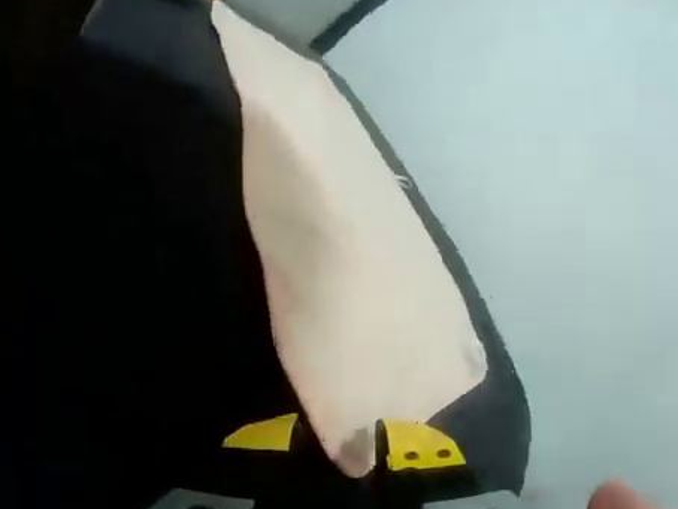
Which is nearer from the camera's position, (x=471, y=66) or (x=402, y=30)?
(x=471, y=66)

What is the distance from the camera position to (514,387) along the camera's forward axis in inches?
18.26

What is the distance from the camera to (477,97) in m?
0.640

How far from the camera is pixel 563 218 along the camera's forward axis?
0.514 m

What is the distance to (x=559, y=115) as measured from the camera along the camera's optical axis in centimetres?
51.9

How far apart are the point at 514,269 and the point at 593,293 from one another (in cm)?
18.0

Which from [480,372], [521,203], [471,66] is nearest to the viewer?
[480,372]

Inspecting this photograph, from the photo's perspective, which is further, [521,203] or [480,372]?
[521,203]

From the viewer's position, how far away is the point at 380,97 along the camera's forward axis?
2.669 ft

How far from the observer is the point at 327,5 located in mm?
845

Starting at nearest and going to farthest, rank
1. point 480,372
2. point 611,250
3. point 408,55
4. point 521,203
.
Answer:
point 480,372 → point 611,250 → point 521,203 → point 408,55

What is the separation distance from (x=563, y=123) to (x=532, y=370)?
53.4cm

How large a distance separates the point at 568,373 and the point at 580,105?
1.893ft

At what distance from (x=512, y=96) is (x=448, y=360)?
0.629m

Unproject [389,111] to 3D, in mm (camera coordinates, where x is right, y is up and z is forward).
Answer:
(134, 393, 791)

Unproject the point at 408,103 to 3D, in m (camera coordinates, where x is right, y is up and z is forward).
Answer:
(0.181, 0.403, 0.756)

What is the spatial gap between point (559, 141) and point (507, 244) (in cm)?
26.3

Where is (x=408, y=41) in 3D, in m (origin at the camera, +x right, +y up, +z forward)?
(0.201, 0.641, 0.767)

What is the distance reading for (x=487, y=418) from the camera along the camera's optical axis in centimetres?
29.8

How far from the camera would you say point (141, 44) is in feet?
0.624

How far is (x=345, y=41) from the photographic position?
921 mm

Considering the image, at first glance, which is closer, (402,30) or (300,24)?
(402,30)

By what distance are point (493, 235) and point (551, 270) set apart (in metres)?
0.147
